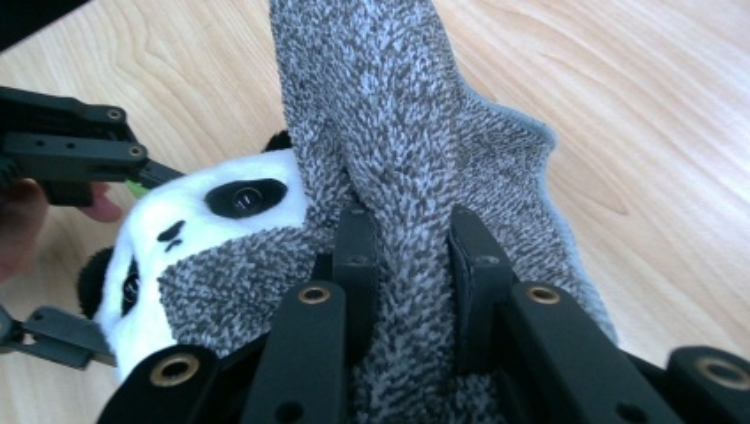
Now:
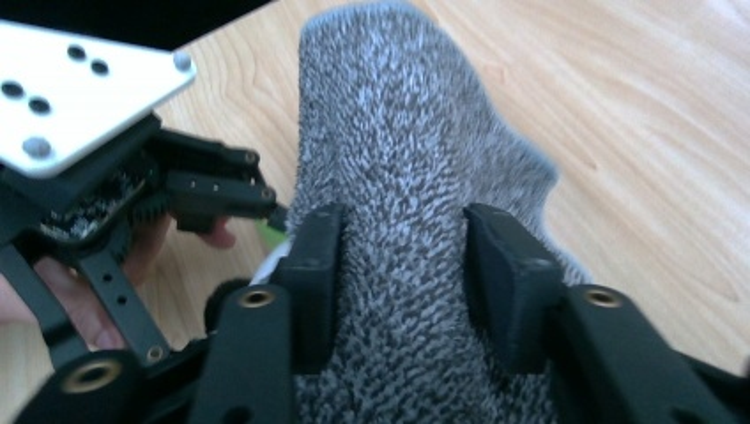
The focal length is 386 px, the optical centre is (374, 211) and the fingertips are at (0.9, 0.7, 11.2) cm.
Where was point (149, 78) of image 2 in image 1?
out of view
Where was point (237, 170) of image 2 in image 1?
[103, 130]
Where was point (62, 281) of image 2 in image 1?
out of view
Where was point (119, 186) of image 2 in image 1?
out of view
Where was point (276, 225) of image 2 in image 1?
[147, 182]
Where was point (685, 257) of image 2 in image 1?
[579, 178]
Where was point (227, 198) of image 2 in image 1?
[87, 159]
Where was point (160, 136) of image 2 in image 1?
out of view
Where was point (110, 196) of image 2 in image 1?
out of view
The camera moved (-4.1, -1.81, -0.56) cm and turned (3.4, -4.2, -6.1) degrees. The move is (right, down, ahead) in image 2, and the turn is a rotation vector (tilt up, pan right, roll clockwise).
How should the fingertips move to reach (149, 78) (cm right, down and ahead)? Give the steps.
Same point in image 1: out of view, so can't triangulate
Depth ≈ 12.1 cm
Right of the camera = (x − centre x) × depth / focal length = (149 − 374) × 12.1 / 386 = -7.1 cm
Down from the camera = (y − centre y) × depth / focal length = (78 − 211) × 12.1 / 386 = -4.2 cm
Offset = (right, down, depth) − fingertips = (-7.1, -4.2, 12.1) − (0.9, 0.7, 11.2) = (-8.0, -4.9, 0.9) cm
Is that point where the fingertips would close? no
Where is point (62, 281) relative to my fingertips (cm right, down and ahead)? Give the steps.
Same point in image 1: out of view, so can't triangulate
Depth ≈ 14.7 cm
Right of the camera = (x − centre x) × depth / focal length = (62 − 374) × 14.7 / 386 = -11.9 cm
Down from the camera = (y − centre y) × depth / focal length = (281 − 211) × 14.7 / 386 = 2.7 cm
Offset = (right, down, depth) − fingertips = (-11.9, 2.7, 14.7) − (0.9, 0.7, 11.2) = (-12.8, 2.0, 3.5) cm
Is that point where the fingertips would close? no
